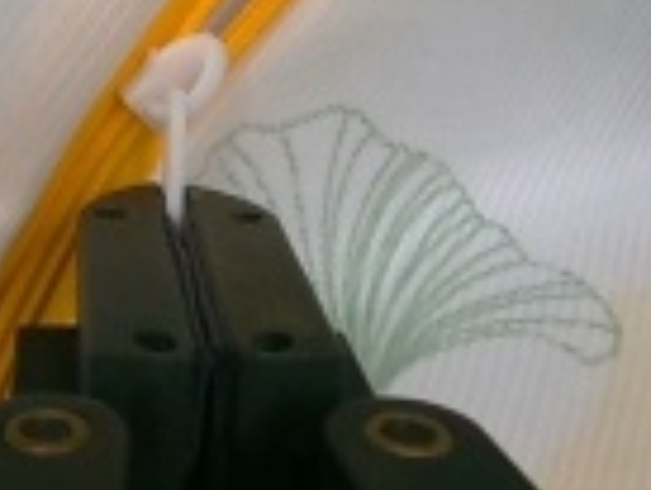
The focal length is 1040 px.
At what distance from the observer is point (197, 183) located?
0.114 meters

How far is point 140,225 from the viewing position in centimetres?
9.8

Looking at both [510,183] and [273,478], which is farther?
[510,183]

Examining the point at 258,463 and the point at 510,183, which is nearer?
the point at 258,463

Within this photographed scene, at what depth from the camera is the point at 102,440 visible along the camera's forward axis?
6.6cm

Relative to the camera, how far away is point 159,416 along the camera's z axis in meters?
0.075

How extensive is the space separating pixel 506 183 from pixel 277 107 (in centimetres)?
3.1

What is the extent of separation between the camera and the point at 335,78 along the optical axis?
0.132 metres

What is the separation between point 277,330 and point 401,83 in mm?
62

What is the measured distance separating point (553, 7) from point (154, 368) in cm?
8.8

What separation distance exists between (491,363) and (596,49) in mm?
44

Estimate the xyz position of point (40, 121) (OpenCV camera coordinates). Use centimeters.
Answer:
(-3.1, -1.4, 10.9)

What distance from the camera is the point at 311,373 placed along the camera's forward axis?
77mm

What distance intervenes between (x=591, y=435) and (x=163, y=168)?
0.060 meters

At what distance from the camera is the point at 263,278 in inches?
3.47

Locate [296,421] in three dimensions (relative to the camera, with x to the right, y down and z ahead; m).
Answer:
(-0.002, 0.013, 0.077)

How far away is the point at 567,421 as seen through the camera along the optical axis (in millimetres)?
129

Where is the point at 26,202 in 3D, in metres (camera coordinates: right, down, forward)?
(-0.032, -0.005, 0.106)

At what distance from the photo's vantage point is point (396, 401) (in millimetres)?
75
